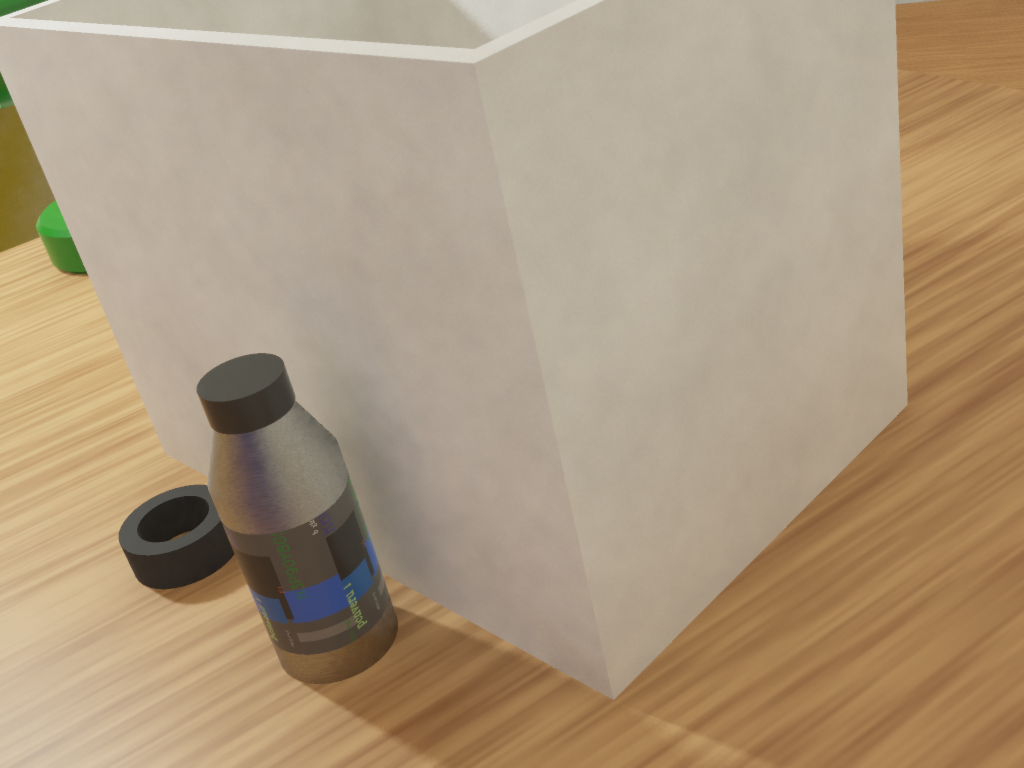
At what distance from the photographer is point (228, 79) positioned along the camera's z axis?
1.201ft

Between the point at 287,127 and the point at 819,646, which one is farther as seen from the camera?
the point at 819,646

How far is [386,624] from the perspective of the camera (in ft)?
1.43

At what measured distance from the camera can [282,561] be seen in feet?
1.31

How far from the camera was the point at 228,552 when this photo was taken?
504 mm

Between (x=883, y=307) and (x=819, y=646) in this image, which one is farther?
(x=883, y=307)

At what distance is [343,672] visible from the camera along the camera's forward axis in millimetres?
426

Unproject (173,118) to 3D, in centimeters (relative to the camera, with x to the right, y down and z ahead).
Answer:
(-11.8, -9.2, 40.5)

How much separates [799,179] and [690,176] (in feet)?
0.20

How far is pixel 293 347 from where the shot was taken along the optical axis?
42.9cm

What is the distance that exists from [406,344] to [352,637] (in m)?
0.12

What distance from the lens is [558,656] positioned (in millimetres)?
406

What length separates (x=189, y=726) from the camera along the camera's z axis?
424mm

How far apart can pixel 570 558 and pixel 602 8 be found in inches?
6.50

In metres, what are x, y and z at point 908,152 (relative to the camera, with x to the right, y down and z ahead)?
(0.247, -0.144, 0.726)

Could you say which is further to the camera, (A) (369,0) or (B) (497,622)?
(A) (369,0)

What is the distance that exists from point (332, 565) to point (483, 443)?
78 mm

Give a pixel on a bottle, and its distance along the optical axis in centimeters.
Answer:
[294,523], 39.2 centimeters
